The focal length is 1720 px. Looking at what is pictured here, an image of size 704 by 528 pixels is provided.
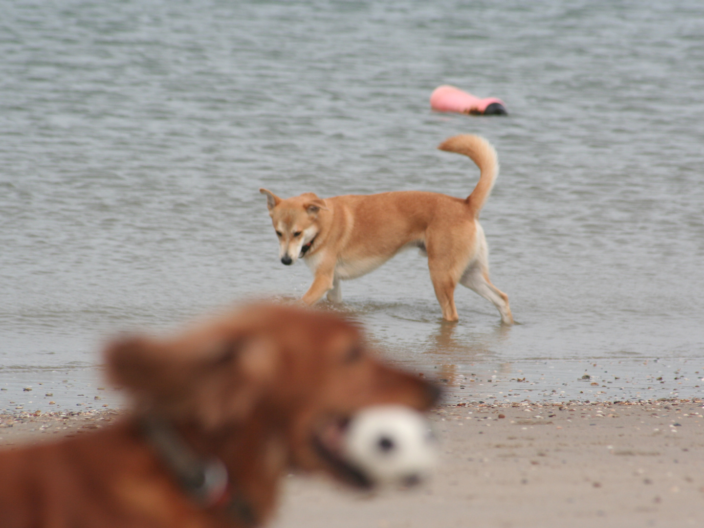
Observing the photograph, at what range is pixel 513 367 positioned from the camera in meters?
11.5

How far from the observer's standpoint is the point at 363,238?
1661 cm

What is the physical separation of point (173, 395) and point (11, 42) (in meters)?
35.0

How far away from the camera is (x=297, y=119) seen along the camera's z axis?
29.1 m

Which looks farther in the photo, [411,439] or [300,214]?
[300,214]

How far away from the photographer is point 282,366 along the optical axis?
2.91 m

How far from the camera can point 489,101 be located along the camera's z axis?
32.0 meters

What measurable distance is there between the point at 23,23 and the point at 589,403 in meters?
32.7

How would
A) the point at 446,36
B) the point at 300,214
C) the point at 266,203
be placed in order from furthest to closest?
the point at 446,36 → the point at 266,203 → the point at 300,214

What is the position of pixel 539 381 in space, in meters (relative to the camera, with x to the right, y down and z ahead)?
(1.15, 0.72, 10.58)

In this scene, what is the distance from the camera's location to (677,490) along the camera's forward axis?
6.21 m

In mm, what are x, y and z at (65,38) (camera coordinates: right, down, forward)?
(-6335, -4984, 37993)

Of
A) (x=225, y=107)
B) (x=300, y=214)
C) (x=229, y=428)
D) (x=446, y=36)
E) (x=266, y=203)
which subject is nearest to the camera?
(x=229, y=428)

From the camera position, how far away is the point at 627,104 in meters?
33.5

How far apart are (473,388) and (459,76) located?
95.5ft

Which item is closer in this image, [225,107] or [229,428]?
[229,428]

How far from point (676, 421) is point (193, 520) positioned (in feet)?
18.1

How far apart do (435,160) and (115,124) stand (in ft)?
18.4

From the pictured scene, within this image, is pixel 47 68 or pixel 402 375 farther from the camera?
pixel 47 68

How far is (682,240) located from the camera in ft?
64.0

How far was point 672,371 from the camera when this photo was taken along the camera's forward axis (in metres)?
11.1

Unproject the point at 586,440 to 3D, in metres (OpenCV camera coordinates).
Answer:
(1.03, 0.78, 7.55)

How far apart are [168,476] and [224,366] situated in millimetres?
299
